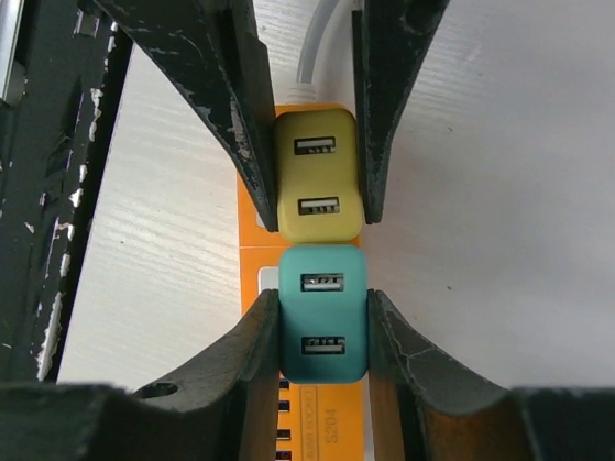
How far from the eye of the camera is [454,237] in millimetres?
210

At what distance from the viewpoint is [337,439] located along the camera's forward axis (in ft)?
0.61

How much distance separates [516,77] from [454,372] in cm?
16.5

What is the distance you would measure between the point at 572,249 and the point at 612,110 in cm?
6.1

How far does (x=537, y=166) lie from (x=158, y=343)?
0.19 metres

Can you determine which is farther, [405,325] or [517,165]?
[517,165]

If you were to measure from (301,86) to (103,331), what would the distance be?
15.3cm

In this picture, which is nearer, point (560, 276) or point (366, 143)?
point (366, 143)

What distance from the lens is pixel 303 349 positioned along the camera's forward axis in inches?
5.26

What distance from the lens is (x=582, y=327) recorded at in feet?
0.67

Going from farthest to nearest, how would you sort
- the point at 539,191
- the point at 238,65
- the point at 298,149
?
1. the point at 539,191
2. the point at 298,149
3. the point at 238,65

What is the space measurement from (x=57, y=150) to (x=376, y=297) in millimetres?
183

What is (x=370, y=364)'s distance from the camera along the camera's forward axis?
0.425 ft

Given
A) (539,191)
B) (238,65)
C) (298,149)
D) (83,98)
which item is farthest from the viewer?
(83,98)

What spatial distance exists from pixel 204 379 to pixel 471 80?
0.585 ft

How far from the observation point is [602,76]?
0.20 meters

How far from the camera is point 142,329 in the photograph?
23.5cm

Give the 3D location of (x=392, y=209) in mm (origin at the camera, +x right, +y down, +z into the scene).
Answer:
(39, -9, 214)

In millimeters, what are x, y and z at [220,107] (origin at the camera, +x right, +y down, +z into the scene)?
(-20, -29, 113)

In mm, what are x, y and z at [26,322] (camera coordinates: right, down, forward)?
(-140, 46, 242)

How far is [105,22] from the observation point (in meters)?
0.23

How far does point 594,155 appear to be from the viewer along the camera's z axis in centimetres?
20.0

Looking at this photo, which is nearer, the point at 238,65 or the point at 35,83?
the point at 238,65
